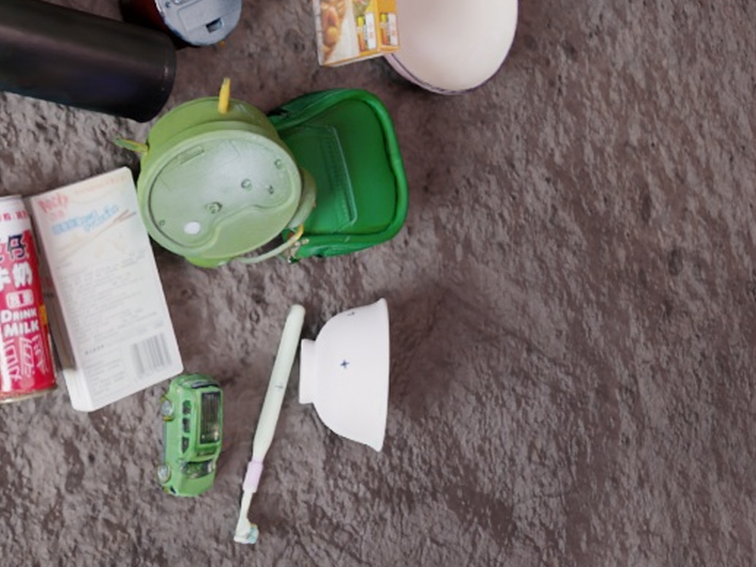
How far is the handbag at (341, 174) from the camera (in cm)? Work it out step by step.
Endpoints: (326, 89), (352, 253)
Actual size ~ 13.1 cm
Size in the image = sqrt((352 - 326)**2 + (253 - 89)**2) = 166 px
Focal length ~ 1340 px
Distance from the camera = focal length * actual size / size in the image = 1340 * 13.1 / 166 = 105.7 cm
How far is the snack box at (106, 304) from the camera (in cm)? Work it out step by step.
Endpoints: (74, 183), (131, 395)
Actual size ~ 15.6 cm
Size in the image = sqrt((131 - 74)**2 + (395 - 183)**2) = 220 px
Distance from the camera = focal length * actual size / size in the image = 1340 * 15.6 / 220 = 95.0 cm
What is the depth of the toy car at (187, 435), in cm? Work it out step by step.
Endpoints: (192, 373), (190, 497)
Actual size ~ 9.0 cm
Size in the image = sqrt((192 - 190)**2 + (497 - 373)**2) = 124 px
Distance from the camera = focal length * actual size / size in the image = 1340 * 9.0 / 124 = 97.3 cm
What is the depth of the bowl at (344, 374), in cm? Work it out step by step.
Endpoints: (382, 298), (376, 450)
Actual size ~ 11.9 cm
Size in the image = sqrt((382 - 376)**2 + (450 - 298)**2) = 152 px
Distance from the camera = focal length * actual size / size in the image = 1340 * 11.9 / 152 = 104.9 cm
